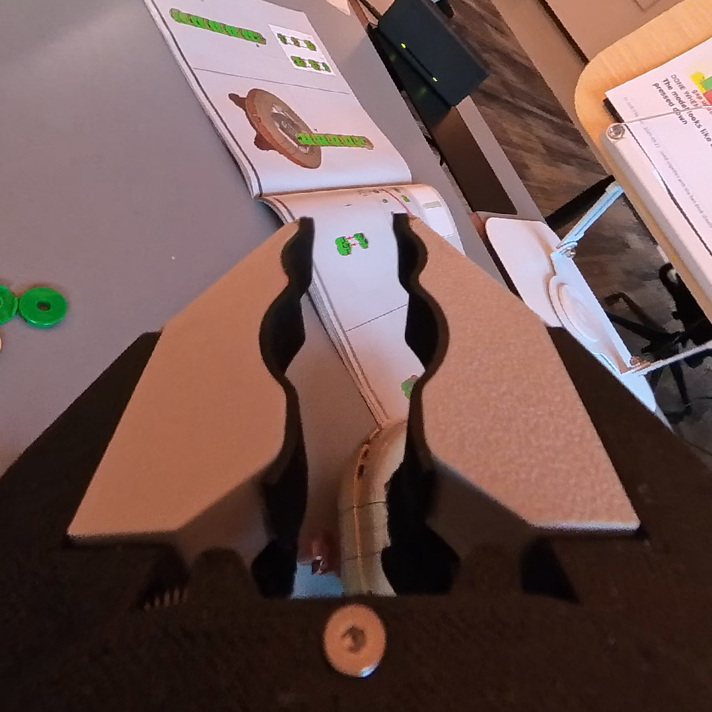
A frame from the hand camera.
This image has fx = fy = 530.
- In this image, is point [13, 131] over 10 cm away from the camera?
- Yes
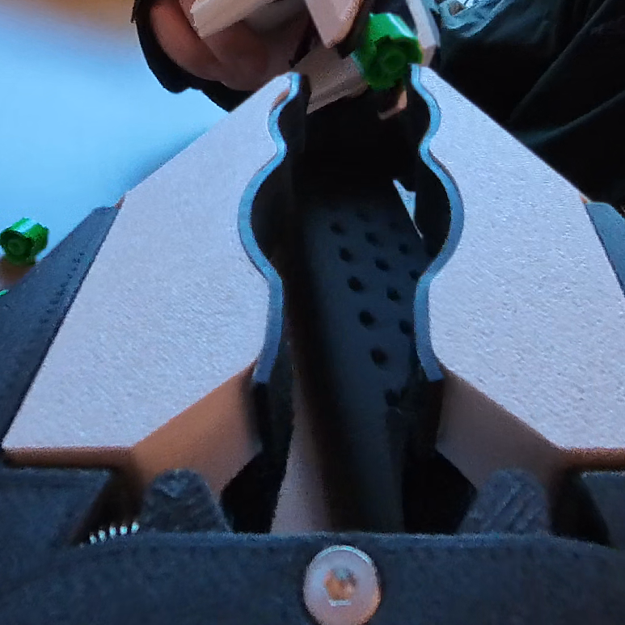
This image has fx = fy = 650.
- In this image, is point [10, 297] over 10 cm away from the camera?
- No
